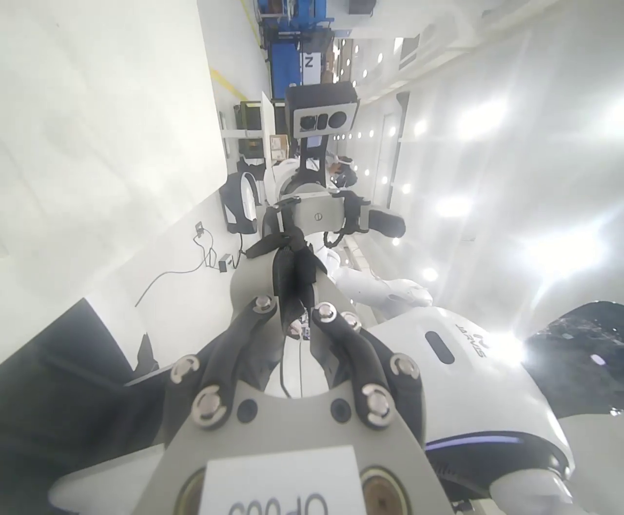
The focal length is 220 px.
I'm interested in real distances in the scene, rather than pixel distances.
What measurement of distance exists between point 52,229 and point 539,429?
2.116 ft

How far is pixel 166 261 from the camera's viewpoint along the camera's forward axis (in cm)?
141.6

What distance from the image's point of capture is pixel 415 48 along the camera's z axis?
466.2 centimetres

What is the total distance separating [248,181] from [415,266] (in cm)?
480.0

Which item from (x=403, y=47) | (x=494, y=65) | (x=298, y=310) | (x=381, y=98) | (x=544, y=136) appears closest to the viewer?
(x=298, y=310)

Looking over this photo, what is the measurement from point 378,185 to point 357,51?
135.32 inches

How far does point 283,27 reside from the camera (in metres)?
4.18

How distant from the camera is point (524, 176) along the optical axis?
344.7cm

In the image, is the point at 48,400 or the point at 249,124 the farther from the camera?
the point at 249,124

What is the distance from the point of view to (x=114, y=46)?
10.61 inches

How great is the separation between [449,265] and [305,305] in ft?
18.44

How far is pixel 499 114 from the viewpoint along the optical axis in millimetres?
3708

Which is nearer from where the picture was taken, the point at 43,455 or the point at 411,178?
the point at 43,455

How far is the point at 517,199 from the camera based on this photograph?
3538 millimetres

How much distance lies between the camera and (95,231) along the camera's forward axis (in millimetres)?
238

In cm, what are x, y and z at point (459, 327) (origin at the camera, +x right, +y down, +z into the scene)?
(31.0, 14.0, 42.2)

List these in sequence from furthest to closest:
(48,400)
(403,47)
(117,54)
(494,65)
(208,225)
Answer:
(403,47), (494,65), (208,225), (48,400), (117,54)

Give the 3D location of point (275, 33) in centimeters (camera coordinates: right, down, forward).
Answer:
(-48.0, -436.0, 426.3)

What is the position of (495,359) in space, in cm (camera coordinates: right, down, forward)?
(33.4, 17.8, 37.2)

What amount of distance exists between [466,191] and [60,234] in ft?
18.04

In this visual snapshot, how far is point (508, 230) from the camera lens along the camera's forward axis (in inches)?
144.87

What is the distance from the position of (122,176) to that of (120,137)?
4.9 centimetres
